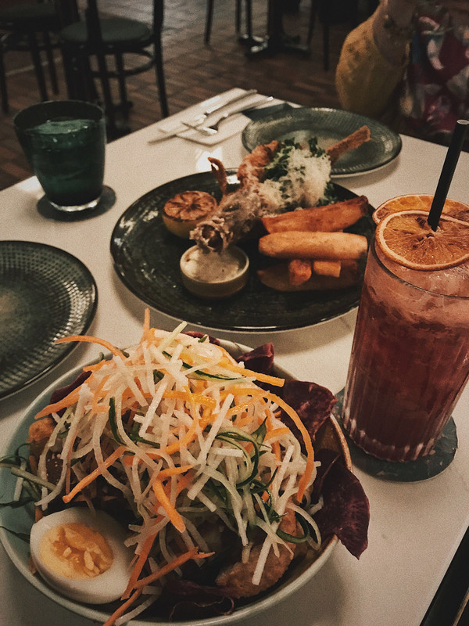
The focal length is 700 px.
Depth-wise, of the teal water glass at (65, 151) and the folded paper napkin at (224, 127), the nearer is the teal water glass.
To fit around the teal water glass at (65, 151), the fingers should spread 8.3 cm.
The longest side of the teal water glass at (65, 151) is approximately 11.6 cm.
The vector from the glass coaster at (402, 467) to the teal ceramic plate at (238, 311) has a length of 19.4 cm.
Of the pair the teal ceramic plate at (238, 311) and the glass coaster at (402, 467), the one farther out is the teal ceramic plate.
